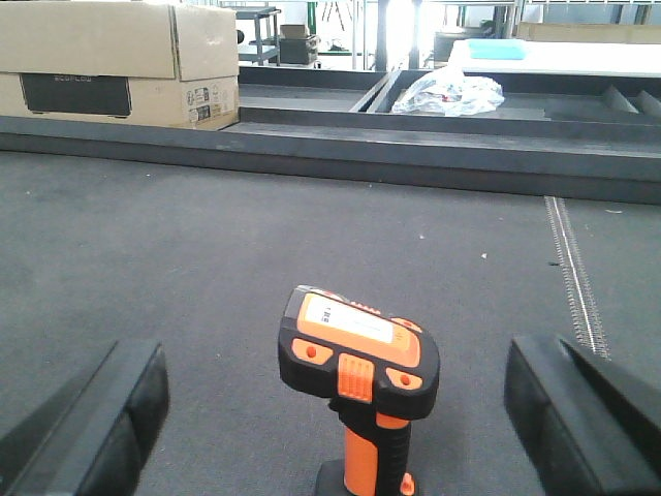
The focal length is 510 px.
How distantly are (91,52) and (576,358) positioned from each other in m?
1.10

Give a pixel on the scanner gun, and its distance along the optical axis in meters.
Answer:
(360, 388), 0.303 meters

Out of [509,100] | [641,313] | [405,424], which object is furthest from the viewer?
[509,100]

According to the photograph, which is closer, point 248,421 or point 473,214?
point 248,421

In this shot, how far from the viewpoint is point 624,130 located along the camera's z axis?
1038 millimetres

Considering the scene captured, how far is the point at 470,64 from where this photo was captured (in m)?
2.01

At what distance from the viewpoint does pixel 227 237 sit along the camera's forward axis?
0.78 m

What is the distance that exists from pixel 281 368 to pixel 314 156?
68.2 cm

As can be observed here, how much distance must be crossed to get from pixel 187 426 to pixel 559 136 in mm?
937

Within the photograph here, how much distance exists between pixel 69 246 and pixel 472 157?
0.66 m

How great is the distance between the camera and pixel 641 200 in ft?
2.71

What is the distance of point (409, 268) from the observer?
68.9 centimetres

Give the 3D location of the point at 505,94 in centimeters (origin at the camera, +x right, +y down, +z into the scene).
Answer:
(62.2, -49.1, 183.4)

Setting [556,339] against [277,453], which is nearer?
[556,339]

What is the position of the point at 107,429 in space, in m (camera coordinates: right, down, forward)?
(-0.035, 0.031, 0.081)

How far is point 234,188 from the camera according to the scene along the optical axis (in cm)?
94.1

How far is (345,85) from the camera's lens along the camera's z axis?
6.372ft

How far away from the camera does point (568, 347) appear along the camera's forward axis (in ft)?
0.34

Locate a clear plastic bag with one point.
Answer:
(446, 93)
